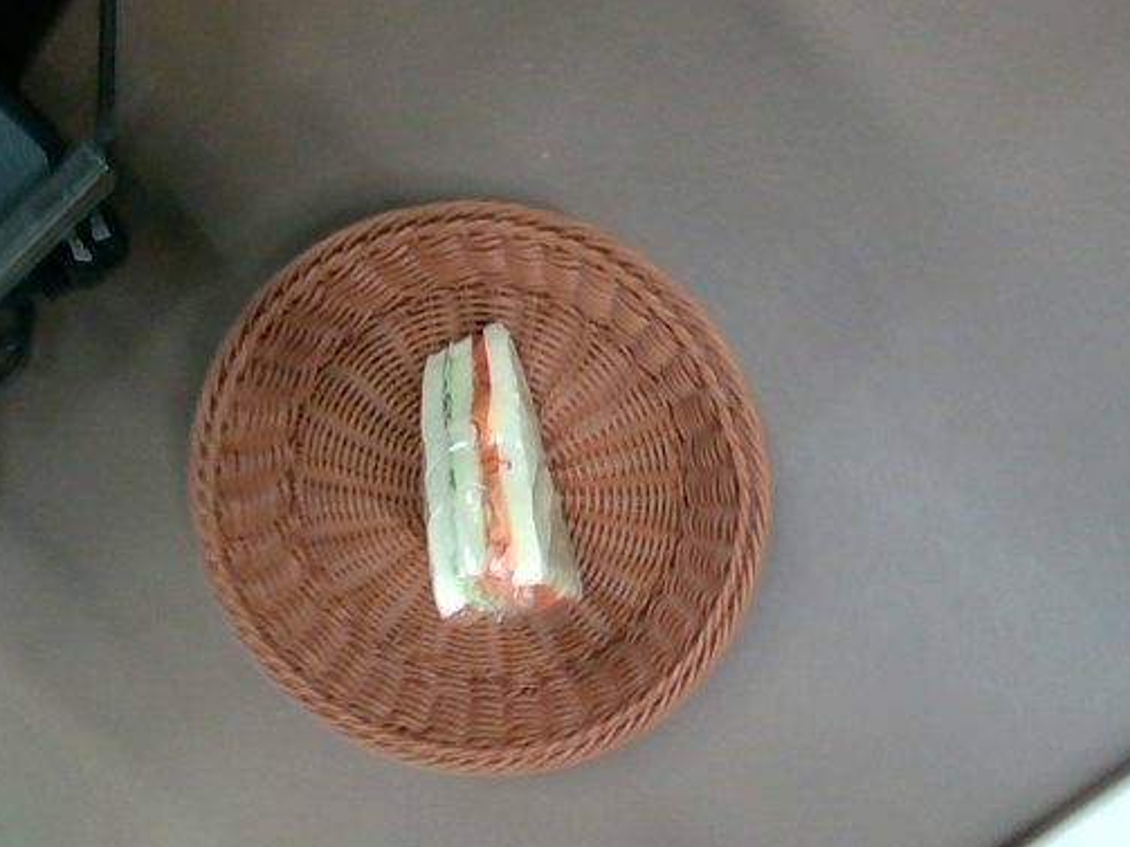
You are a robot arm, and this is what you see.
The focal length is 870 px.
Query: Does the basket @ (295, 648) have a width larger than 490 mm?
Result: No.
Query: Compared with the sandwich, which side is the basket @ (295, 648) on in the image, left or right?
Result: Left.
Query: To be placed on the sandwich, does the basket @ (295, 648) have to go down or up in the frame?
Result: Up.
